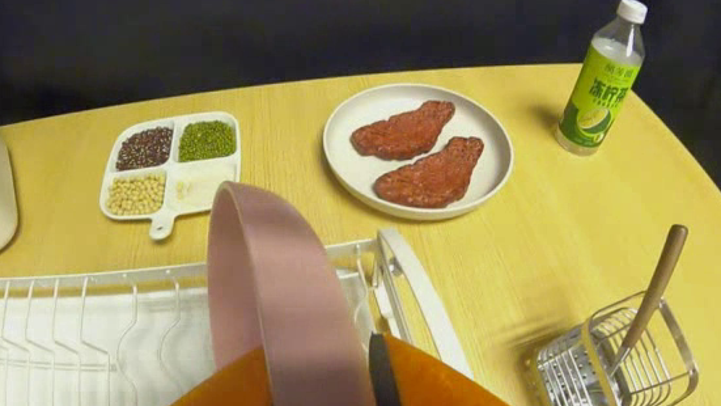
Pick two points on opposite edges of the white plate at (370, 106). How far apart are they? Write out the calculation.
True size ≈ 19.6 cm
Edges: (325, 151), (512, 151)
Apparent size = 512 − 325 = 187 px
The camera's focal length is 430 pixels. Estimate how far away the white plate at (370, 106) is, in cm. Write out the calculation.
Distance from the camera = focal length × true size ÷ apparent size = 430 × 19.6 ÷ 187 = 45.1 cm
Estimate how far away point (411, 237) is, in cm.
37.8
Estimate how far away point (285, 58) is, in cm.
58.8
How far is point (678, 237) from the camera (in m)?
0.20
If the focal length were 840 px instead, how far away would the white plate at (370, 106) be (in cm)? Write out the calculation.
Distance from the camera = focal length × true size ÷ apparent size = 840 × 19.6 ÷ 187 = 88.0 cm
